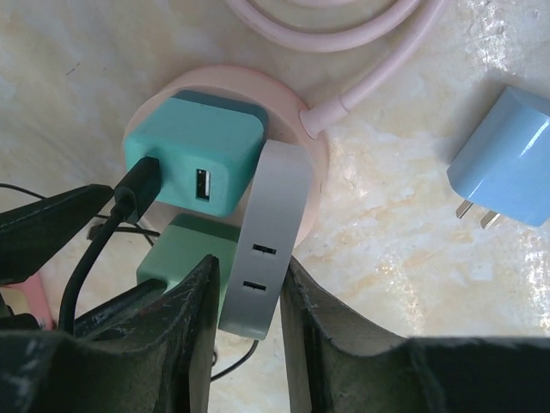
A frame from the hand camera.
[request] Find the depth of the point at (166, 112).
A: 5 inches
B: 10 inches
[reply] A
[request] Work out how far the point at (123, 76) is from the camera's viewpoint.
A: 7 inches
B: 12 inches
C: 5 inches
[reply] A
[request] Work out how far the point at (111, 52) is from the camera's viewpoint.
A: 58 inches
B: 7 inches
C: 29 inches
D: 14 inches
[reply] B
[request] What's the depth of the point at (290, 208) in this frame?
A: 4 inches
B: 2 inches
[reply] A
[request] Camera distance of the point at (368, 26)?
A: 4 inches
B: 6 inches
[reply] B
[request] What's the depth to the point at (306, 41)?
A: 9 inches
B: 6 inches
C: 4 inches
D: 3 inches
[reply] B
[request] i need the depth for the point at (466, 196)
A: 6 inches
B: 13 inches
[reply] A
